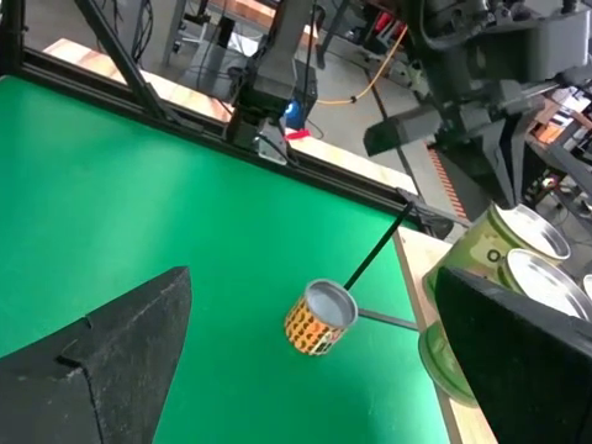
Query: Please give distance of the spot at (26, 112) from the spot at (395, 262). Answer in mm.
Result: About 592 millimetres
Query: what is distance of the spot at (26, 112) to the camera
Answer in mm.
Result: About 546 millimetres
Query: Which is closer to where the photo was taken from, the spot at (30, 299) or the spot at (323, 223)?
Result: The spot at (30, 299)
